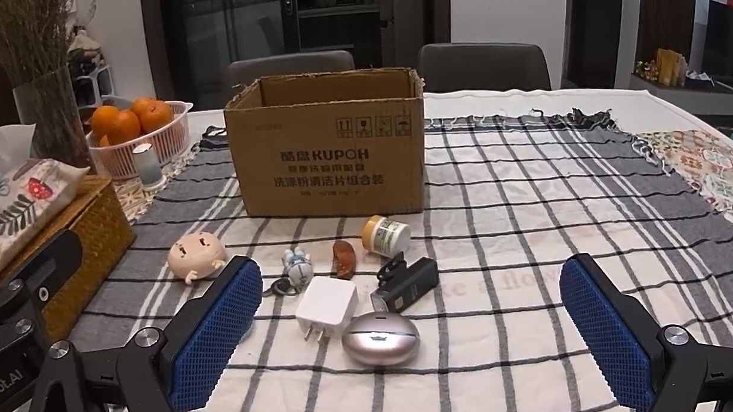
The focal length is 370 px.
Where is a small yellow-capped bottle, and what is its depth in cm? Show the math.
Location: (384, 234)
Edge pixels: (361, 232), (409, 243)
Size in the image = sqrt((409 - 361)**2 + (243 - 232)**2) = 49 px
Physical size ~ 5.2 cm
Distance = focal length * physical size / size in the image = 370 * 5.2 / 49 = 39.3 cm
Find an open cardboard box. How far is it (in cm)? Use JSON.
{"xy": [332, 145], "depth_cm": 40.2}
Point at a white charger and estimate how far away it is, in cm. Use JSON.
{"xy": [326, 306], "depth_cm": 29.7}
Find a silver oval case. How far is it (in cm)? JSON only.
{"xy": [379, 338], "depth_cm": 25.9}
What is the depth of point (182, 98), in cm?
177.6
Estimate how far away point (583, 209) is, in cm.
44.6
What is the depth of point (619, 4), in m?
2.636
